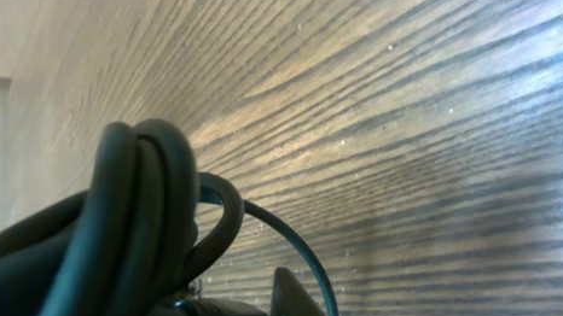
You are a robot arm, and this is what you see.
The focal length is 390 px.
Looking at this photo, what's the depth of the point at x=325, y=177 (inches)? Approx. 6.2 in.
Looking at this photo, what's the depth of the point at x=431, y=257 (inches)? Approx. 5.0 in.
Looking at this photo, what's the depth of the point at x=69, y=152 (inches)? Approx. 16.3 in.
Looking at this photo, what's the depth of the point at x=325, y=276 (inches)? Approx. 6.1 in.
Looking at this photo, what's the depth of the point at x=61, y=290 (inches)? Approx. 2.5 in.
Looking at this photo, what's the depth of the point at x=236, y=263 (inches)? Approx. 7.7 in.
